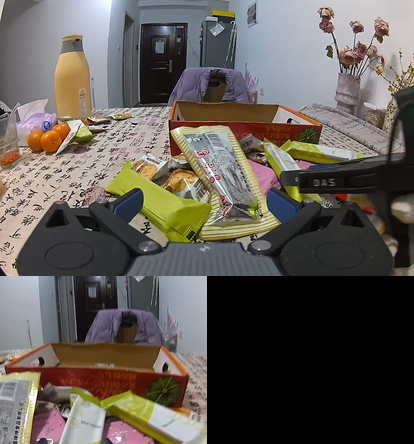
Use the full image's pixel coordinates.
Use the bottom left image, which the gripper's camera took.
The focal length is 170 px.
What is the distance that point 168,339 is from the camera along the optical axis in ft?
6.535

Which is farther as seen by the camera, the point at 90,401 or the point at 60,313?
the point at 60,313

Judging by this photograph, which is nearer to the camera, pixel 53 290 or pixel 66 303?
pixel 53 290

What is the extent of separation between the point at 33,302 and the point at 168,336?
2.139 metres

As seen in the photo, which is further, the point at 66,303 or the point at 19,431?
the point at 66,303

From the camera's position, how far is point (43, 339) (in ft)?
9.278

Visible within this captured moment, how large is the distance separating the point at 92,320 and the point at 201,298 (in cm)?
377.3

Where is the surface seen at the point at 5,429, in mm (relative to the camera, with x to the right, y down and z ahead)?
(-113, 77, 163)

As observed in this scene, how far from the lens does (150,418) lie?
0.572 ft

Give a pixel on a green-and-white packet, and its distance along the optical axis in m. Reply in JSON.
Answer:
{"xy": [81, 433], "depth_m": 0.168}

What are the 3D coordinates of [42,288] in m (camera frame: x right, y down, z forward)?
(-0.990, -1.327, 2.742)

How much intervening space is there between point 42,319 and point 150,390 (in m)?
2.853

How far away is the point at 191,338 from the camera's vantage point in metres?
1.590

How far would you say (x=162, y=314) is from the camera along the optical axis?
274.4 cm

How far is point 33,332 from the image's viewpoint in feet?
9.156

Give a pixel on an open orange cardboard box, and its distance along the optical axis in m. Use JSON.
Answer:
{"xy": [93, 378], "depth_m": 0.272}

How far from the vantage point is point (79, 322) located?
487.0 cm

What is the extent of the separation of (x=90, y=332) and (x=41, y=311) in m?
1.750

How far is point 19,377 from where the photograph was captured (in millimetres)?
226
